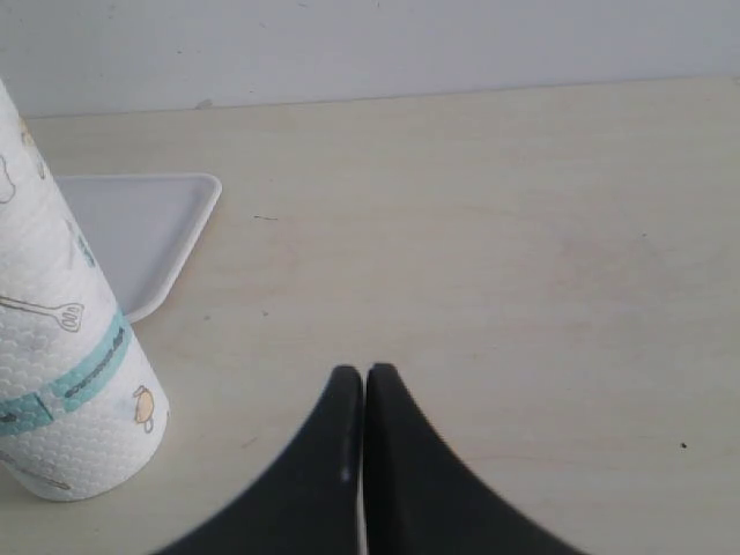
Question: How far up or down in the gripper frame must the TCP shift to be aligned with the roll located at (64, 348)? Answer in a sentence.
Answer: The up/down offset of the roll located at (64, 348) from the tool axis, in gripper coordinates, is 4.9 cm down.

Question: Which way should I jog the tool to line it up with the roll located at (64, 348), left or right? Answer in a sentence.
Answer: To line up with the roll located at (64, 348), the gripper must shift left.

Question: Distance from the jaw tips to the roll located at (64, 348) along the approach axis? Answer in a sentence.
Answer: Counting only the direction the gripper points, the roll located at (64, 348) is ahead of the jaw tips by 11.1 cm.

